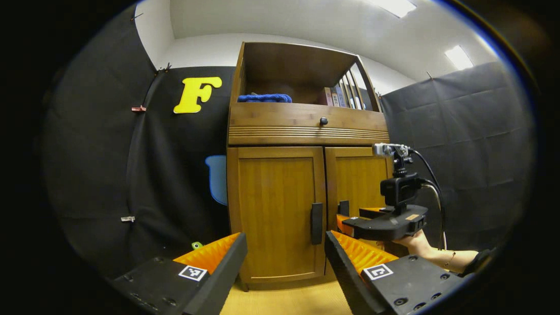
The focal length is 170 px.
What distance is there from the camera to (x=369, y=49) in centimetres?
171.1

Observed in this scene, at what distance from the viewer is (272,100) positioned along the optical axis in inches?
21.59

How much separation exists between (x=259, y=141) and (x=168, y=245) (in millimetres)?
909

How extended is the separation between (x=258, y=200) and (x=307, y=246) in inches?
9.02

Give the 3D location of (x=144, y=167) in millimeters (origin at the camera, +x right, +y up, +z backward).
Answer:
(-787, -65, -711)

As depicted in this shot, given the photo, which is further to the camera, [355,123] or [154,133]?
[154,133]

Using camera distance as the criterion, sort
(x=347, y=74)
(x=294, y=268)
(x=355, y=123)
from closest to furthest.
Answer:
(x=294, y=268)
(x=355, y=123)
(x=347, y=74)

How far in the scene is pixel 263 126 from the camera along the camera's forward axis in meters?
0.475

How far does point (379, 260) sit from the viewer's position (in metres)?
0.073

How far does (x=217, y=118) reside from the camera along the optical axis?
0.903 meters

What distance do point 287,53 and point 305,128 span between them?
556 mm

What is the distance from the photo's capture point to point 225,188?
840mm

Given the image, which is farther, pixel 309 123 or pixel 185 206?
pixel 185 206

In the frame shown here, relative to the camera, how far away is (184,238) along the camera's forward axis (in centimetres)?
72.3

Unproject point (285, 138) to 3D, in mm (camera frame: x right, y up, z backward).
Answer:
(16, 65, -475)

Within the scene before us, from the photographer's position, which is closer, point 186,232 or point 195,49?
point 186,232

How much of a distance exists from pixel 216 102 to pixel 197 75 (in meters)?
0.347

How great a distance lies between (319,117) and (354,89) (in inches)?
24.09

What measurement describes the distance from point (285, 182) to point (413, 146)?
1262 millimetres

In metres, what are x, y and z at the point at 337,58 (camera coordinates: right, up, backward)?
(0.316, 0.620, -0.704)

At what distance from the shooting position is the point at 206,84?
93.3 cm

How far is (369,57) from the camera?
1.892 m

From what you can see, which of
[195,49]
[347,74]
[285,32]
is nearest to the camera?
[347,74]
